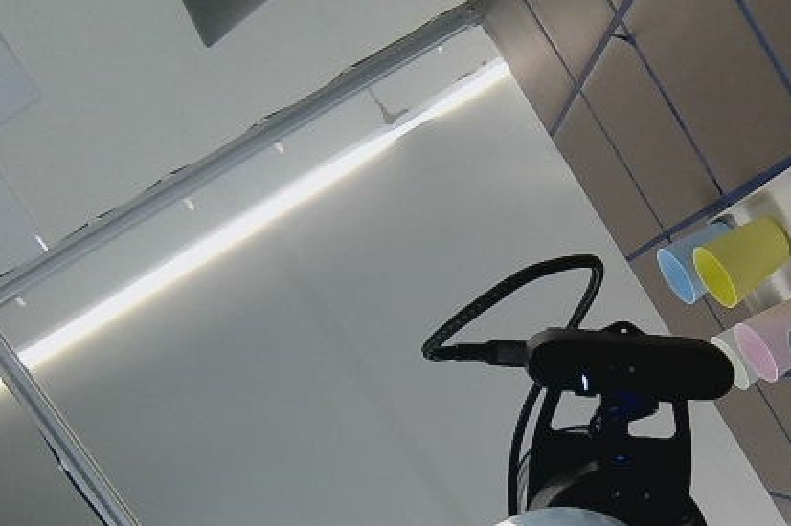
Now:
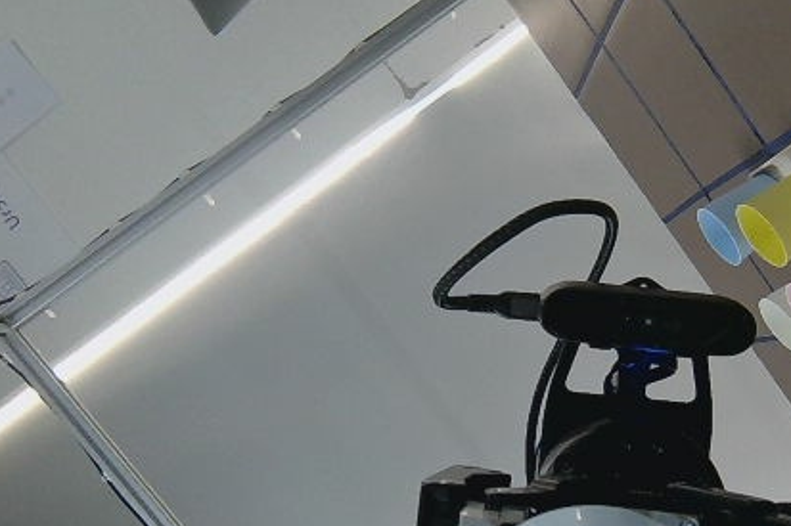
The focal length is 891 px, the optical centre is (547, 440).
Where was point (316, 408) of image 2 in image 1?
[275, 417]
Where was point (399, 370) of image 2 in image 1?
[360, 385]
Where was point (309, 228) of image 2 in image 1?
[281, 240]
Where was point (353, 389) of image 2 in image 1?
[313, 400]
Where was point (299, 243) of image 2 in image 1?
[271, 254]
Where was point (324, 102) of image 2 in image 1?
[310, 120]
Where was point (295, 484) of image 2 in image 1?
[248, 491]
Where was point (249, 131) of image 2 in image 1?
[235, 141]
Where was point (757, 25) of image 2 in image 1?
[722, 86]
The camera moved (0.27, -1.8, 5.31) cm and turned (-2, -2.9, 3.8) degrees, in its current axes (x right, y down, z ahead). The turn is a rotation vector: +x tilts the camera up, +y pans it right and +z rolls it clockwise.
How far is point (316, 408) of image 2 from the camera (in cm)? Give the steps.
In image 1: (275, 417)
Lens distortion: small
Without the rotation = (275, 417) rotated by (2, 2.9, -3.8) degrees = (321, 403)
Shift in x = 321 − 316 = 5 px, too small to triangulate
Depth ≈ 239.2 cm
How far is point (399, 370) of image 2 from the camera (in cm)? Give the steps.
In image 1: (360, 385)
Lens distortion: small
Without the rotation = (360, 385) rotated by (2, 2.9, -3.8) degrees = (402, 365)
Shift in y = 365 − 370 = -5 px, too small to triangulate
Depth ≈ 239.8 cm
